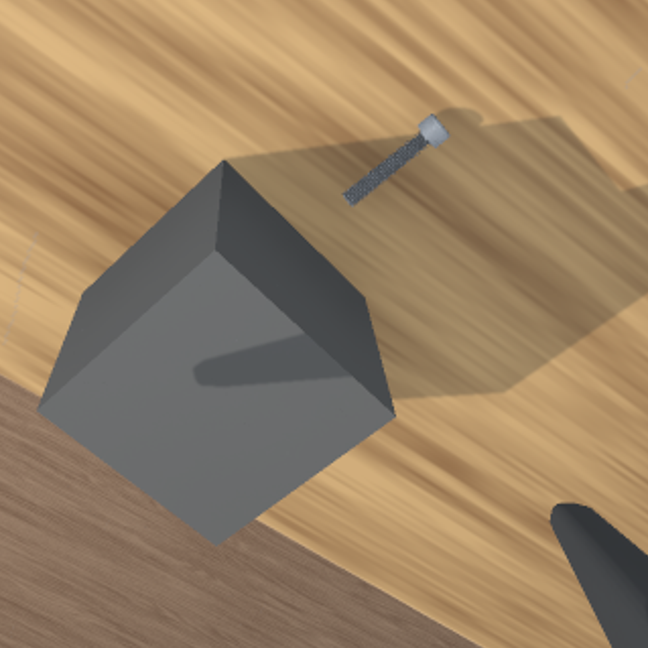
Prompt: How far are the bolt seen at x=399, y=159 and the block seen at x=220, y=360 from each other?
(A) 6.1 centimeters
(B) 1.6 centimeters
(C) 2.5 centimeters
(D) 3.9 centimeters
Response: A

Prompt: Checking: how far is the block seen at x=220, y=360 from my camera right now?
(A) 14.4 centimeters
(B) 3.5 centimeters
(C) 7.1 centimeters
(D) 29.4 centimeters
Response: A

Prompt: Compute the depth of point x=399, y=100 in camera coordinates.
(A) 11.6 centimeters
(B) 37.1 centimeters
(C) 17.1 centimeters
(D) 25.2 centimeters
Response: C

Prompt: the camera and the bolt seen at x=399, y=159 more than 8 centimeters apart?
(A) No
(B) Yes
Response: B

Prompt: What's the camera depth reading for point x=470, y=508?
(A) 12.5 centimeters
(B) 23.0 centimeters
(C) 6.8 centimeters
Response: B

Prompt: I'd like to know how much farther point x=100, y=492 is than point x=307, y=242 from where the camera is.
(A) 36.1 centimeters
(B) 56.3 centimeters
(C) 87.8 centimeters
Response: C

